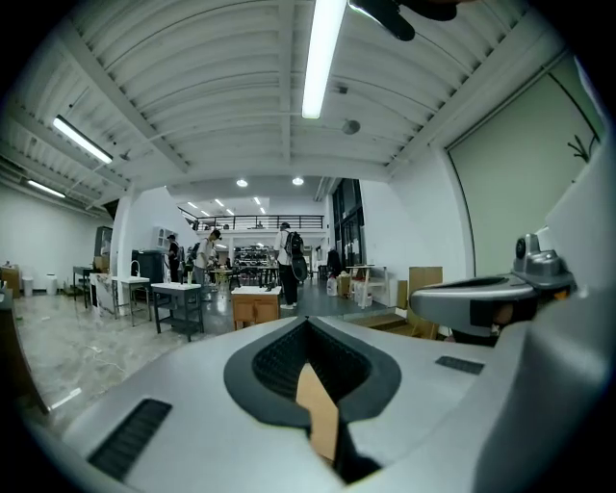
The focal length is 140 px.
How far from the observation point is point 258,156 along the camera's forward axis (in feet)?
7.146

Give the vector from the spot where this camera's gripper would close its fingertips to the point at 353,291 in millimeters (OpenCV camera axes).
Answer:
(1043, 948, 2988)

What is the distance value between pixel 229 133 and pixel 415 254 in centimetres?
333.7

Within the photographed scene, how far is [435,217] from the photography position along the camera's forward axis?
1609mm

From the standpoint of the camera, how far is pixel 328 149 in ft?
6.896

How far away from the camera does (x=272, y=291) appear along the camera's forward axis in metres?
1.840

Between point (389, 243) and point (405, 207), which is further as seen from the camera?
point (389, 243)

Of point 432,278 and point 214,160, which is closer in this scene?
point 432,278

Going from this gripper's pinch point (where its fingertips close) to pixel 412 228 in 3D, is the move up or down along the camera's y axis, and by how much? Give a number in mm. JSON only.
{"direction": "up", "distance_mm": 347}

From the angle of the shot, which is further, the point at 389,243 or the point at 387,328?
the point at 389,243

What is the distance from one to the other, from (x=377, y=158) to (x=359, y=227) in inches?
100.79

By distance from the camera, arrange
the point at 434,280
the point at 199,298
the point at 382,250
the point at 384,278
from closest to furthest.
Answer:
1. the point at 434,280
2. the point at 199,298
3. the point at 384,278
4. the point at 382,250

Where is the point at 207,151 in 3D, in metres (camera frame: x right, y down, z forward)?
(-1.620, -1.554, 1.862)

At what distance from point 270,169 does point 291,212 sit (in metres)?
3.787

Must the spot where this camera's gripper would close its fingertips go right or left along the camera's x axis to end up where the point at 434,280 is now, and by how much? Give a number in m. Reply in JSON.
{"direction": "right", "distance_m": 1.744}

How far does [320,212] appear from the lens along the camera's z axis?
20.253 feet

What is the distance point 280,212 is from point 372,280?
462.7 cm

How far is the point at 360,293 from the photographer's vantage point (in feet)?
8.567

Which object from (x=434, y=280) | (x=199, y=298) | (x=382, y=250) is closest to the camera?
(x=434, y=280)

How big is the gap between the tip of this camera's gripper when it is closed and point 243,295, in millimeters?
1860

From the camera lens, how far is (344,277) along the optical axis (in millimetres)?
3464

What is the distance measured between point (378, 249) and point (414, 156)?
1.996 meters

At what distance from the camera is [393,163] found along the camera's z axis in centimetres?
225.0

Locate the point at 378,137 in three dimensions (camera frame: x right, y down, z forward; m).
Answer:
(1.075, -1.635, 1.745)

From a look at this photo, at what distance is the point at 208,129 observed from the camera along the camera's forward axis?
1.448m

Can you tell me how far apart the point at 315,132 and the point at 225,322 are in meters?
3.123

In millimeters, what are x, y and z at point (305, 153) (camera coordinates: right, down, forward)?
(-18, -1557, 2197)
